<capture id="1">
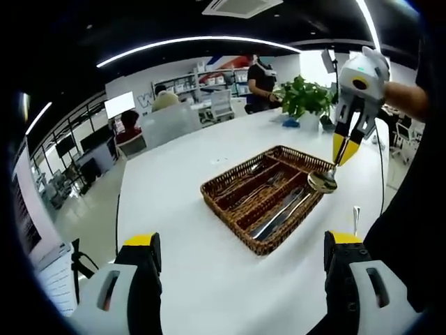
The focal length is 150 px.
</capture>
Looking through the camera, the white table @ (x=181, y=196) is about 0.462m away.
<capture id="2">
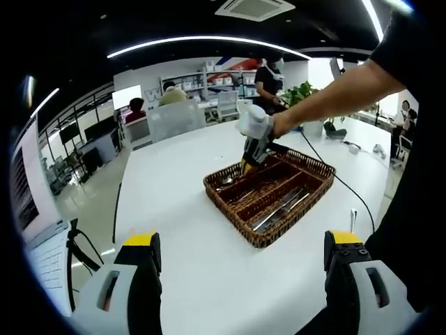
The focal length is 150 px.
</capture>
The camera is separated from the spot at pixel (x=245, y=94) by 4.299m.
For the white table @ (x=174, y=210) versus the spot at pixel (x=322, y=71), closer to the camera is the white table @ (x=174, y=210).
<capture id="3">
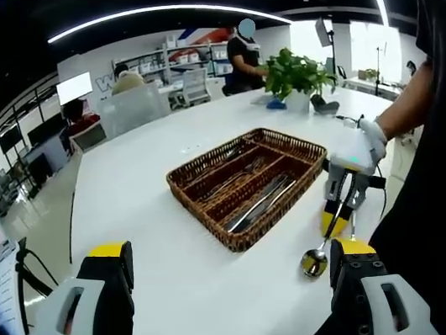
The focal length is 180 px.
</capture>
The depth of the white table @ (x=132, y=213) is 0.385m.
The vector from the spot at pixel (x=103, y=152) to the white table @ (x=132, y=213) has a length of 0.606m.
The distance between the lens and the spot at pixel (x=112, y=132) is 0.951m.
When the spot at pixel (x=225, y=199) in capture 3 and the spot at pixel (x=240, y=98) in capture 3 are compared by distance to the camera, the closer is the spot at pixel (x=225, y=199) in capture 3.
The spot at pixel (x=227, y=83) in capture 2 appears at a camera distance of 4.484m.
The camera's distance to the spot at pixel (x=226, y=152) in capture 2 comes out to 0.678m.
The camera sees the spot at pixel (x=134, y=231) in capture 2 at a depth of 0.308m.
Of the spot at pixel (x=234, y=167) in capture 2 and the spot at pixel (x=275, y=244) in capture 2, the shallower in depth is the spot at pixel (x=275, y=244) in capture 2.
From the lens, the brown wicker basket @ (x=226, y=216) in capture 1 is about 0.309m away.
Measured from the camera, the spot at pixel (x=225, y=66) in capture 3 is 4.614m away.
